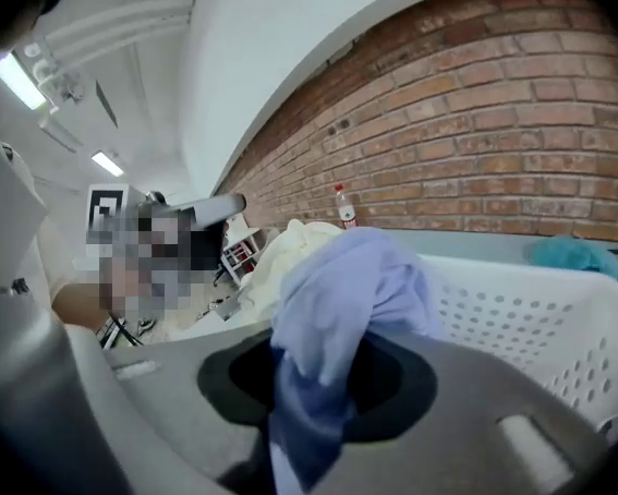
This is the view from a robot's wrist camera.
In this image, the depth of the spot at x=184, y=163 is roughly 110 inches.
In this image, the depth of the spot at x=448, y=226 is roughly 18 inches.
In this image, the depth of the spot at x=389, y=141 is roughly 17 inches.
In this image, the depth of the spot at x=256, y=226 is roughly 73 inches.
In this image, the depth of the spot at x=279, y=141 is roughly 32 inches.
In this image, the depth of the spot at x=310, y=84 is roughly 19 inches.
